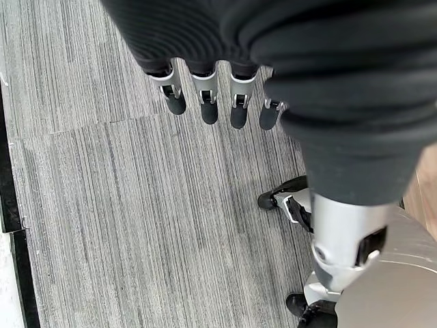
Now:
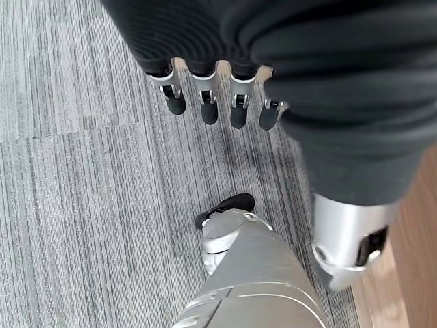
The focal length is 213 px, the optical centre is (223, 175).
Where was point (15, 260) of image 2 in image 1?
[101, 231]
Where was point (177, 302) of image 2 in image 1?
[242, 273]
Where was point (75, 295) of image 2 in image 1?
[153, 262]
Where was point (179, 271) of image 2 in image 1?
[243, 246]
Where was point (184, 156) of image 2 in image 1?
[246, 137]
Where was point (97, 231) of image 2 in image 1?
[170, 207]
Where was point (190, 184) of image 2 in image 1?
[252, 165]
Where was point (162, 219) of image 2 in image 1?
[226, 198]
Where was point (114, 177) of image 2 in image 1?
[182, 158]
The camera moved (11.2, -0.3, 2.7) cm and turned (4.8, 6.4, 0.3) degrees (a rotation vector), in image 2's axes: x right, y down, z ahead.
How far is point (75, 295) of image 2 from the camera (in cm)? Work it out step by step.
Same point in image 1: (153, 262)
Lens distortion: small
Without the rotation = (153, 262) rotated by (-4.8, -6.4, -0.3) degrees = (123, 289)
Parallax in x = 123 − 75 = 48 px
Pixels from centre = 123 − 223 = -100 px
Depth = (focal length × move right − pixels from centre × move ahead) ÷ parallax = (213 × 11.2 − (-100) × 2.7) ÷ 48 = (2385.6 − (-270)) ÷ 48 = 2655.6 ÷ 48 = 55.3 cm
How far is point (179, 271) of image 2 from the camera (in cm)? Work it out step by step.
Same point in image 1: (243, 246)
Lens distortion: small
Without the rotation = (243, 246) rotated by (-4.8, -6.4, -0.3) degrees = (220, 266)
Parallax in x = 220 − 179 = 41 px
Pixels from centre = 220 − 223 = -3 px
Depth = (focal length × move right − pixels from centre × move ahead) ÷ parallax = (213 × 11.2 − (-3) × 2.7) ÷ 41 = (2385.6 − (-8.1)) ÷ 41 = 2393.7 ÷ 41 = 58.4 cm
